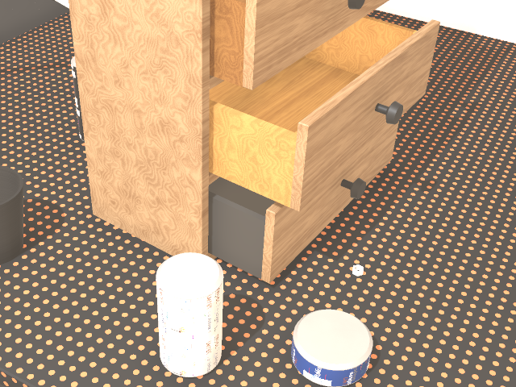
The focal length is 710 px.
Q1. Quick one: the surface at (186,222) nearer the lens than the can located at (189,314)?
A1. no

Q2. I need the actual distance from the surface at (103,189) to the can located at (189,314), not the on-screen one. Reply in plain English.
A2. I get 29.1 cm.

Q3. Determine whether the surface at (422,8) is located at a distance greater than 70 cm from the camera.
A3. yes

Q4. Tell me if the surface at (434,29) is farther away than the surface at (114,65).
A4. yes

